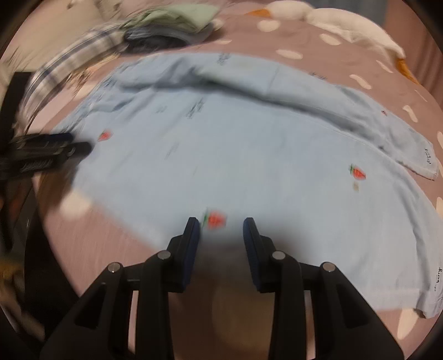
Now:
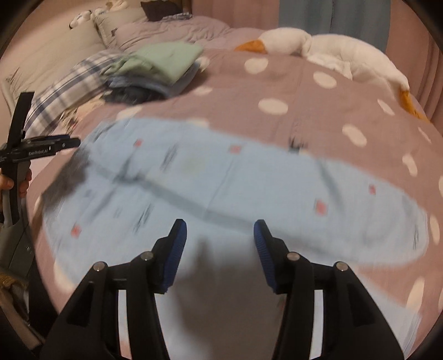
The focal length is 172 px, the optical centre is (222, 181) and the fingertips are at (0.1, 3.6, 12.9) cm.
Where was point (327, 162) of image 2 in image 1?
[345, 89]
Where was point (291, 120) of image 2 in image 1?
[307, 63]
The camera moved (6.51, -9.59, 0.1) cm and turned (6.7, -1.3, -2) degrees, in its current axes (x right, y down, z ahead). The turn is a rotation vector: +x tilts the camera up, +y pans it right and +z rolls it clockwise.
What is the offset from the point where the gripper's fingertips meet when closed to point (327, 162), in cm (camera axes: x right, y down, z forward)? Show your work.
Same point in image 1: (345, 89)
Lens distortion: too large to triangulate
Depth by eye ≈ 21.8 cm
Right of the camera ≈ 15.6 cm
Down from the camera ≈ -2.8 cm
From the fingertips = (right, down, depth) − fingertips = (15.6, -2.8, 21.8) − (0.1, 3.6, 12.9) = (15.5, -6.4, 8.9) cm
Would the fingertips close on that exact spot? no
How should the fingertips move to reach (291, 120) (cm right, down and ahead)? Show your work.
Same point in image 1: (307, 63)
Lens distortion: too large to triangulate
Depth by eye ≈ 28.2 cm
Right of the camera ≈ 12.6 cm
Down from the camera ≈ -11.3 cm
From the fingertips = (right, down, depth) − fingertips = (12.6, -11.3, 28.2) − (0.1, 3.6, 12.9) = (12.5, -14.9, 15.3) cm
Would the fingertips close on that exact spot? no
